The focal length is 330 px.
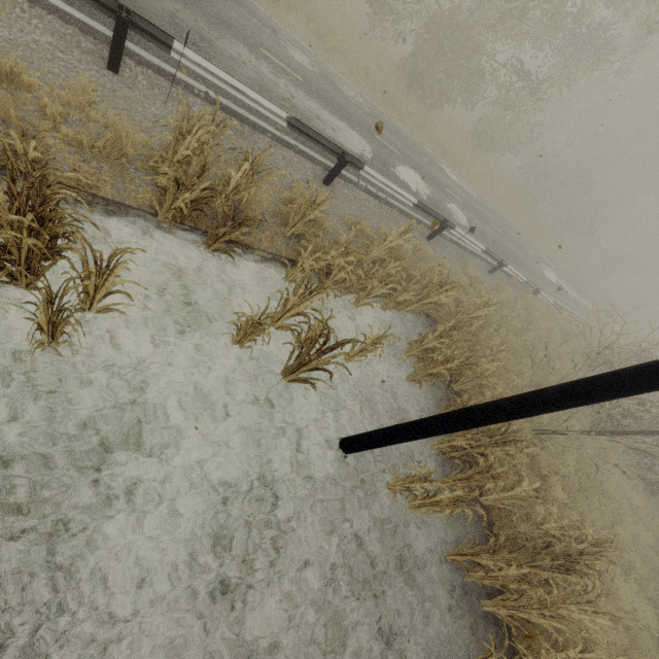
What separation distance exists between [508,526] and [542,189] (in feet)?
110

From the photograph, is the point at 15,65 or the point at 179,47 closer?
the point at 15,65

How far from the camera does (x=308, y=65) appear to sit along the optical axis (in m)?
11.9

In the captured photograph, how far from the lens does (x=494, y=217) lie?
21.0 metres

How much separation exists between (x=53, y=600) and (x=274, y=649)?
2471 millimetres

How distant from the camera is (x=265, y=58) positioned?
975cm

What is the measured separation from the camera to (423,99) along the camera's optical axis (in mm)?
21422

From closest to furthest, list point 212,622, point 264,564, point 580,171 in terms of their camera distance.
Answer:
point 212,622
point 264,564
point 580,171

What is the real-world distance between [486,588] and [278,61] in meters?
14.7

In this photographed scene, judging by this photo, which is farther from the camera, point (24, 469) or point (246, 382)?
point (246, 382)

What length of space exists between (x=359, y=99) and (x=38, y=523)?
16.6 metres

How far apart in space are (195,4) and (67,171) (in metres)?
7.18

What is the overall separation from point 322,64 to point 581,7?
539 inches

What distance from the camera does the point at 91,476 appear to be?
12.0 ft

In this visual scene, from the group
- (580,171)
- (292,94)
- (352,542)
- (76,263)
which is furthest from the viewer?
(580,171)

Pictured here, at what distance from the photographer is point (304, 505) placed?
498 centimetres

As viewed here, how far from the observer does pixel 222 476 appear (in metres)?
4.48

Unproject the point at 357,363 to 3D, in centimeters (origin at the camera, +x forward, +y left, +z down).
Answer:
(717, -62, 75)

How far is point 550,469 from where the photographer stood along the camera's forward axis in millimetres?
9273

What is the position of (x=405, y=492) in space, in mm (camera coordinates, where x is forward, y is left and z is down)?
(6301, -1447, 3121)

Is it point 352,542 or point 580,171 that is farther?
point 580,171

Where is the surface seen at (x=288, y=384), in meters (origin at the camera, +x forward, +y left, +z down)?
(5.82, 0.72, 0.97)
